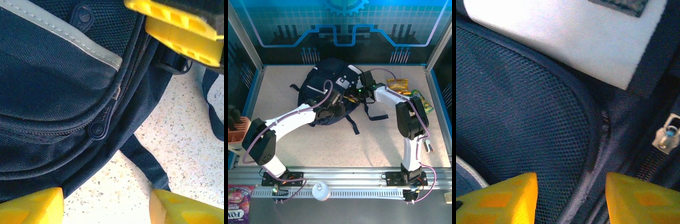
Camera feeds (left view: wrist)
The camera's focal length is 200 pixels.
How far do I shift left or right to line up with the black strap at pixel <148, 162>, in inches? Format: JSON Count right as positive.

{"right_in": 1.8}

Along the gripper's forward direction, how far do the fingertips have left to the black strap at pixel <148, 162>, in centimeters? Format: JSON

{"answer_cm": 11.6}

